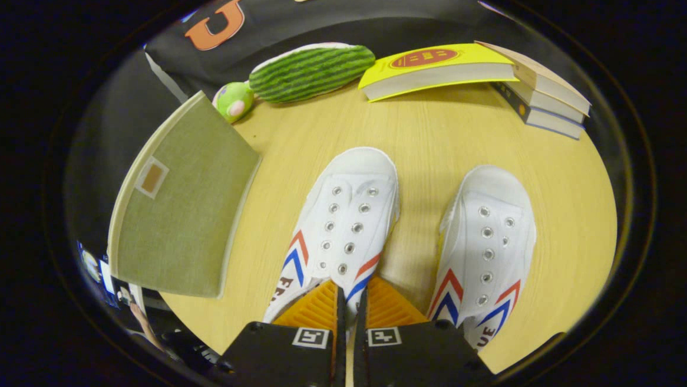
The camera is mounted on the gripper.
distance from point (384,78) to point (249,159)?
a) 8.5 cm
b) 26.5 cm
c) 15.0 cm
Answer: b
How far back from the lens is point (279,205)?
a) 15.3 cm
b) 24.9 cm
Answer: b
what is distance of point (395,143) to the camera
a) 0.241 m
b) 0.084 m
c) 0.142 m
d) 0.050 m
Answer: a
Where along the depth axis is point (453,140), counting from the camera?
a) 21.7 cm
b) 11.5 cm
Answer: a
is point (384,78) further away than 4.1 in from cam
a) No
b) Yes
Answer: b
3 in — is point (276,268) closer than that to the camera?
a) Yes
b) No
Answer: b
